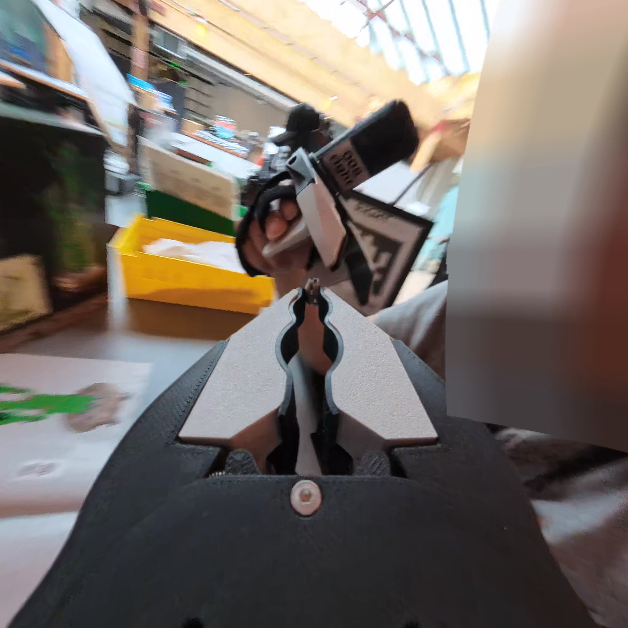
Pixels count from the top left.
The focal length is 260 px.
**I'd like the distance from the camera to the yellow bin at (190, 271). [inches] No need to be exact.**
20

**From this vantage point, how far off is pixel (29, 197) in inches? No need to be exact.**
12

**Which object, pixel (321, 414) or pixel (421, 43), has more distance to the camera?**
pixel (421, 43)

